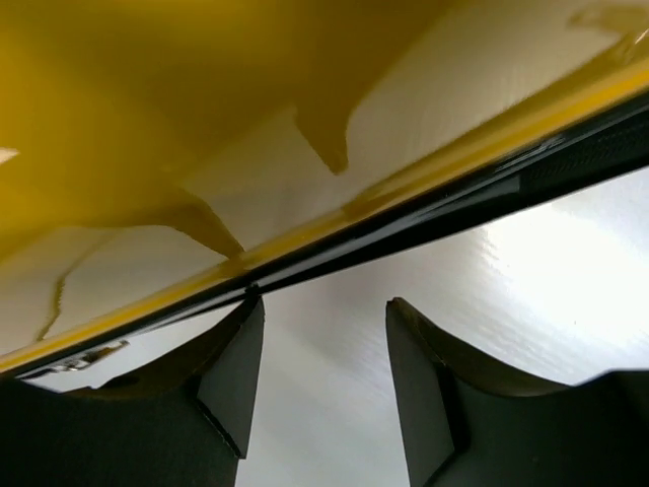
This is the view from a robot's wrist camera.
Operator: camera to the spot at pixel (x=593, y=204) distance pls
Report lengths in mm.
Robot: Maybe 216 mm.
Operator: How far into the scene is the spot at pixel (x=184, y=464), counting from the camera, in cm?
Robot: It's roughly 6.7 cm from the lens.
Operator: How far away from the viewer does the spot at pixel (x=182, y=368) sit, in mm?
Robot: It's roughly 82 mm from the lens.
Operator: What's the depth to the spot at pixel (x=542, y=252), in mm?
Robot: Depth: 225 mm.
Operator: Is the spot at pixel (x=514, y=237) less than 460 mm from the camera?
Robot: Yep
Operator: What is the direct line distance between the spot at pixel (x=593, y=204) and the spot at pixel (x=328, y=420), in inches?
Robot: It's about 8.3 in.
